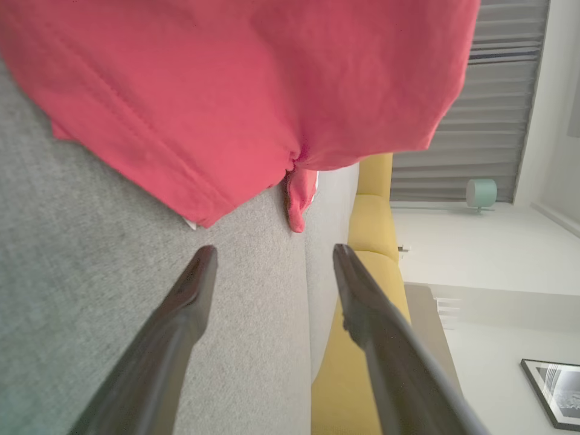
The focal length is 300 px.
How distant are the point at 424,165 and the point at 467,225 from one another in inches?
36.75

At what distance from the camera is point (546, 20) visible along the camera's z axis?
2849 millimetres

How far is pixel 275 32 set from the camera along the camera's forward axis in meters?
0.11

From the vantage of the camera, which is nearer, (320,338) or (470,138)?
(320,338)

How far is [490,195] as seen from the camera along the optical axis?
9.691ft

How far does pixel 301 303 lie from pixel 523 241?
9.413 ft

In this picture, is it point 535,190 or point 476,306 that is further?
point 535,190

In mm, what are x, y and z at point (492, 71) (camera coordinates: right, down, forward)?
(2047, -1477, 3089)

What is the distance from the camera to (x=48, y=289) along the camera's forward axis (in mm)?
82

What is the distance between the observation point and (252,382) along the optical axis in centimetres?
21.5

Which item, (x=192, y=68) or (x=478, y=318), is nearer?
(x=192, y=68)

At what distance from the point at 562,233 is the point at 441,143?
1.43 meters

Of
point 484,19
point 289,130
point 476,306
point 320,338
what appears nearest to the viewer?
point 289,130

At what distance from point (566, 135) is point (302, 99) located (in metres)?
4.00

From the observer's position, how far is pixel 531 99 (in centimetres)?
310.4

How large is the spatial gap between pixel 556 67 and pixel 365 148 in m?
3.96

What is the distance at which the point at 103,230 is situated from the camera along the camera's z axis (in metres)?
0.10

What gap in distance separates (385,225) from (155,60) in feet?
7.08

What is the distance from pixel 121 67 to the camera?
0.08m

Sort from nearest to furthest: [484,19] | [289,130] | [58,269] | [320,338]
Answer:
1. [58,269]
2. [289,130]
3. [320,338]
4. [484,19]

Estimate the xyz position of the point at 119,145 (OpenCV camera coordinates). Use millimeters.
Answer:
(-55, -23, 92)

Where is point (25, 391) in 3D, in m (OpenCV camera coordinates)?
(-0.077, 0.050, 0.076)

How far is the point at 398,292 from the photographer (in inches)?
56.09
